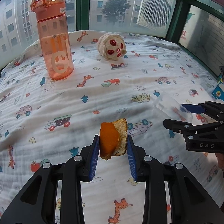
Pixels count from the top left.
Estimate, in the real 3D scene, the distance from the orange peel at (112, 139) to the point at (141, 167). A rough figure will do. Roughly 5cm in a straight line.
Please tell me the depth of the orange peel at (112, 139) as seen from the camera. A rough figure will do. Approximately 11cm.
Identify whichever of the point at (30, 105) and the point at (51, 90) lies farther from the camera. The more distant is the point at (51, 90).
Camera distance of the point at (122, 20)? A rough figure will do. The camera is 39cm from the point at (122, 20).
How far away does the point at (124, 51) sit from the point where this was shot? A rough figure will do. About 26cm from the camera.
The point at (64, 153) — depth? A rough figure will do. Close to 15cm.
